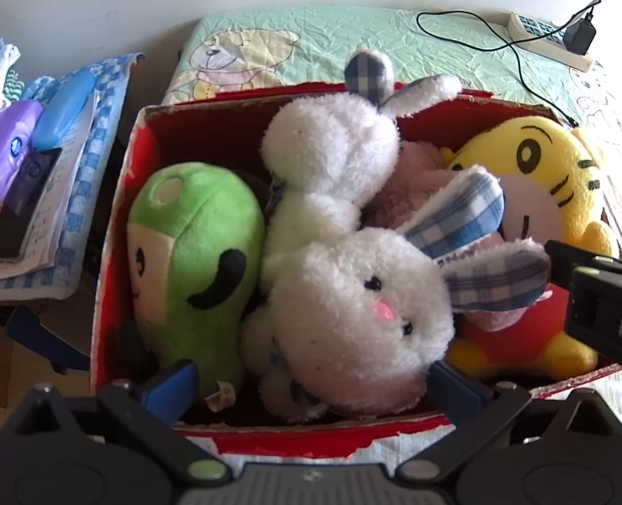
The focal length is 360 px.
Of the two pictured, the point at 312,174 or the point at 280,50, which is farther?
the point at 280,50

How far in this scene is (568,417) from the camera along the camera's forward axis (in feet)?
0.209

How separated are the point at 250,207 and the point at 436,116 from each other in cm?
14.3

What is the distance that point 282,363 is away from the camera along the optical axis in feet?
0.561

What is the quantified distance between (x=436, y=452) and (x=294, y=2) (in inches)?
25.43

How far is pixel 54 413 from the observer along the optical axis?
0.212ft

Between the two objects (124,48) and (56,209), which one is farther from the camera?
(124,48)

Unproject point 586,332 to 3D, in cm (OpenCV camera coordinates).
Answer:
(7.4, 2.0, 7.5)

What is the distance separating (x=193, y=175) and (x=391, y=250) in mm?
97

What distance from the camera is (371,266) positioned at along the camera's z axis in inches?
5.43

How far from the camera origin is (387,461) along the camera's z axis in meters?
0.227

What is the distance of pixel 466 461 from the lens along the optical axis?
5.7 cm

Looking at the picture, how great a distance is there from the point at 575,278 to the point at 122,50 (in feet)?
2.446

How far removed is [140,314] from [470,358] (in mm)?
198

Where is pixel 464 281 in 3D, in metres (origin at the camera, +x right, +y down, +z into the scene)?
(0.065, 0.012, 0.144)

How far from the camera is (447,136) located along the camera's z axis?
0.241m

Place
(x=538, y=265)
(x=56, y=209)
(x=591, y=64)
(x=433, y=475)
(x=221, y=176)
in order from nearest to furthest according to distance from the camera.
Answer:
(x=433, y=475) → (x=538, y=265) → (x=221, y=176) → (x=56, y=209) → (x=591, y=64)

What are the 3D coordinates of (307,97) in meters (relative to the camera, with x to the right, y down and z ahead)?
(-0.003, -0.094, 0.204)

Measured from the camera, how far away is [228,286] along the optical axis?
0.480 feet

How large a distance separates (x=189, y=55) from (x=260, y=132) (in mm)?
334

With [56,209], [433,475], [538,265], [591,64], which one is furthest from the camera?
[591,64]

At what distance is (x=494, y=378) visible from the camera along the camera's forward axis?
20.3 cm

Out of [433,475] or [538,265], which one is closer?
[433,475]
